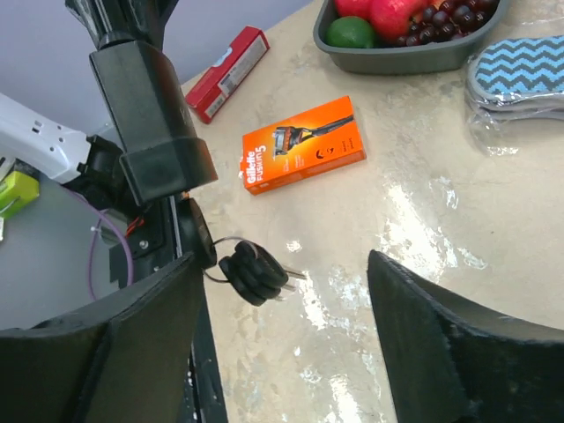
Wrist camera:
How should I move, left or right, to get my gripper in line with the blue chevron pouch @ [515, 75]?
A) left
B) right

B) right

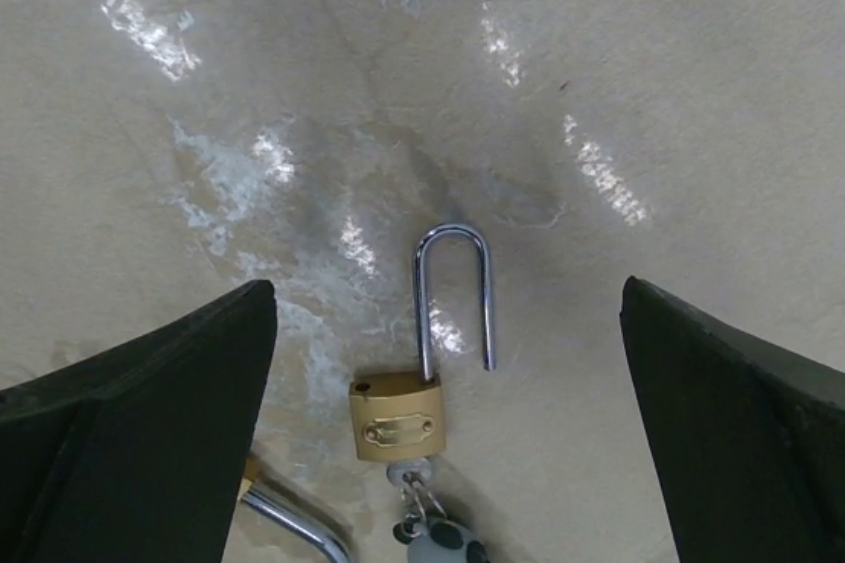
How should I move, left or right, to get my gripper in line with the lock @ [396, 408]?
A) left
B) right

A) left

